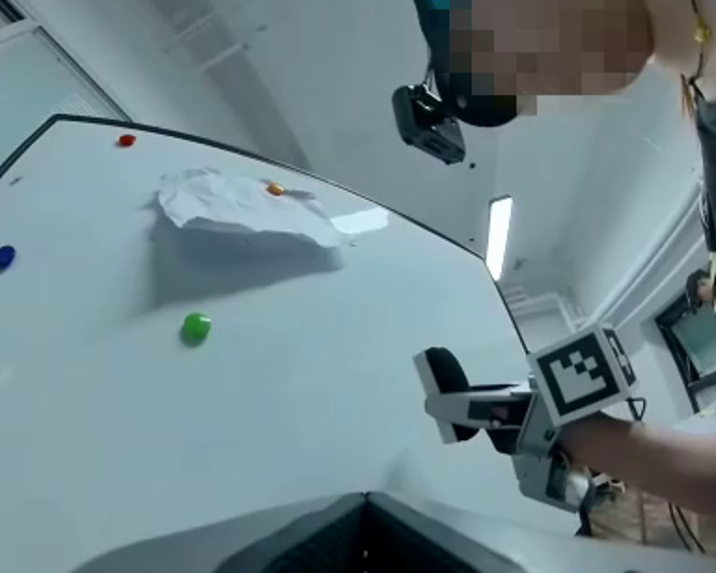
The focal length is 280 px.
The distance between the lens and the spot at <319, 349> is 35.6 centimeters.
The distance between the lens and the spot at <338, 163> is 262.9 centimeters.
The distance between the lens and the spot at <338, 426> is 29.8 centimeters.
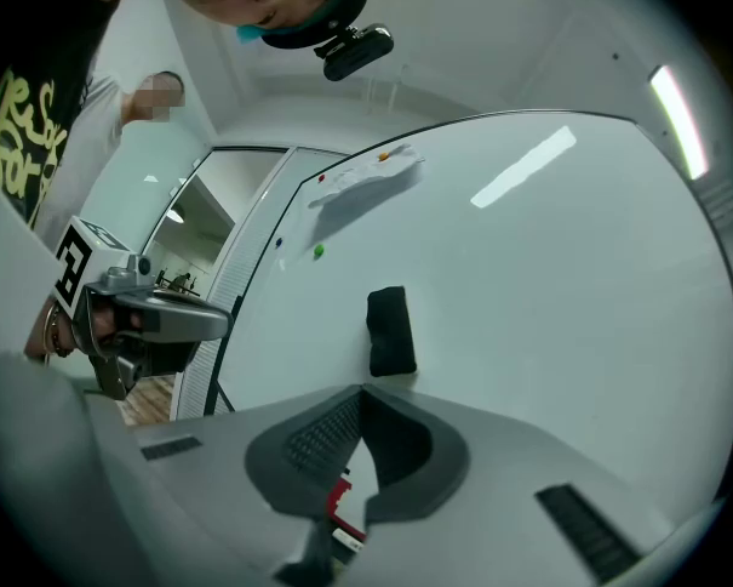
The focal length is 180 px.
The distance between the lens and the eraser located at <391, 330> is 20.9 centimeters.
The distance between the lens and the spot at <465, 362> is 18.6 centimeters.
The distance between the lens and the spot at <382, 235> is 33.5 centimeters.
